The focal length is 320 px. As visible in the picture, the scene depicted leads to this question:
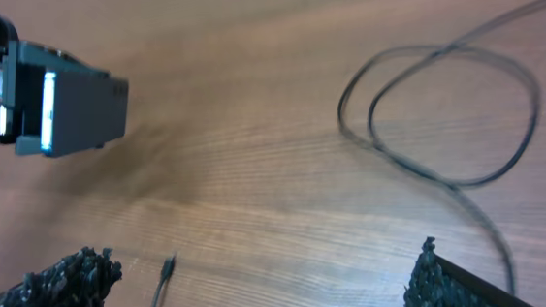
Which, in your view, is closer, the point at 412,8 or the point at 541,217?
the point at 541,217

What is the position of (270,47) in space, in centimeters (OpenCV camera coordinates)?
(-0.5, -17.7, 52.7)

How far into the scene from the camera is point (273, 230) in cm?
35.8

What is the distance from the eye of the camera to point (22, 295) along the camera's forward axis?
62mm

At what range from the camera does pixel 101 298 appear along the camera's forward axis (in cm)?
9.0

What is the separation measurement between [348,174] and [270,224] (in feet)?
0.348

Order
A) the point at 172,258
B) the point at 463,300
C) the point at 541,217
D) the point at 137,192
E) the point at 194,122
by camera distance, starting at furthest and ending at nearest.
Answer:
1. the point at 194,122
2. the point at 137,192
3. the point at 172,258
4. the point at 541,217
5. the point at 463,300

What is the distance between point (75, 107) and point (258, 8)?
1.330 ft

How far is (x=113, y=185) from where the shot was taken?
0.482 m

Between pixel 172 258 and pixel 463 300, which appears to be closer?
pixel 463 300

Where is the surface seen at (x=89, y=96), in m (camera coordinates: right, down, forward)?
(-0.182, -0.057, 0.304)

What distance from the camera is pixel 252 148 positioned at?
42.8cm

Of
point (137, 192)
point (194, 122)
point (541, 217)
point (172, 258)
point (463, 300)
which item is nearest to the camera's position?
point (463, 300)

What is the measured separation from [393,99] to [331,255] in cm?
20.6

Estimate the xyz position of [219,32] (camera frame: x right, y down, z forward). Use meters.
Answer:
(-0.104, -0.235, 0.603)

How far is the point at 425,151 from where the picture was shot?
0.347 meters

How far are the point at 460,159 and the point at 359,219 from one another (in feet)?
0.396

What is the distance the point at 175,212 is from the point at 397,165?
28.3cm

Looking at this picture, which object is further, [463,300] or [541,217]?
[541,217]

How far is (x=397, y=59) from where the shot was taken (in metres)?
0.424

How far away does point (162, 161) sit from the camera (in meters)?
0.474

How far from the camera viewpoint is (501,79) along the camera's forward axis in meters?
0.360

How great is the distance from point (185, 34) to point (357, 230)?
0.526m
